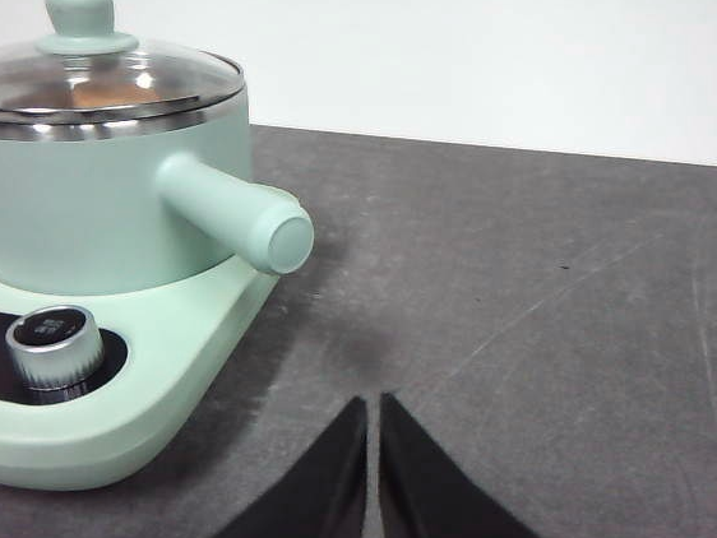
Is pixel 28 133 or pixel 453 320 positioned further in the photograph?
pixel 453 320

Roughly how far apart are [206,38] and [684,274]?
0.584 meters

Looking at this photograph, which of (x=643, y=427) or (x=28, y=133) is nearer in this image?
(x=28, y=133)

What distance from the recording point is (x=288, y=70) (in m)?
0.705

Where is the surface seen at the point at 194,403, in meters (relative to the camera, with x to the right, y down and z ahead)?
(-0.074, 0.061, 0.262)

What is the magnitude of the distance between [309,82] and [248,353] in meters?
0.458

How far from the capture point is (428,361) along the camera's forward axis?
34.1 centimetres

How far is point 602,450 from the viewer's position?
0.284m

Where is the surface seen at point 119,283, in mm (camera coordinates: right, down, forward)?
(-120, 7, 291)

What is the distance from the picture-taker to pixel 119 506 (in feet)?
0.820

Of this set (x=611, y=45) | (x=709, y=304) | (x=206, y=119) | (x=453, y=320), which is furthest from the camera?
(x=611, y=45)

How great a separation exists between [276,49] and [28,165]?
1.612 feet

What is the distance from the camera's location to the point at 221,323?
279mm

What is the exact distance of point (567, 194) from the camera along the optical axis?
57.4 cm

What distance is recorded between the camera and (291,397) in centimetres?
31.2

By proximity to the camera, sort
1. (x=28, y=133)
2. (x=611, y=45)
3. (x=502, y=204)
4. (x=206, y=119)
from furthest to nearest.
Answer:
(x=611, y=45) > (x=502, y=204) > (x=206, y=119) > (x=28, y=133)

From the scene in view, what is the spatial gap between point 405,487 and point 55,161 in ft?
0.770

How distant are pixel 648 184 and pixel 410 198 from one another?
0.860ft

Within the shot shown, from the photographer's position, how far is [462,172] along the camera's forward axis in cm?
62.0

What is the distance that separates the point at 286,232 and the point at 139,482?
0.441 ft

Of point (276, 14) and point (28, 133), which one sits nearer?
point (28, 133)

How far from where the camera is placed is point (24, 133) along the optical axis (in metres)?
0.251

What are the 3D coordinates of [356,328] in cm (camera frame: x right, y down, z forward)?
(-0.1, 3.8, 36.8)
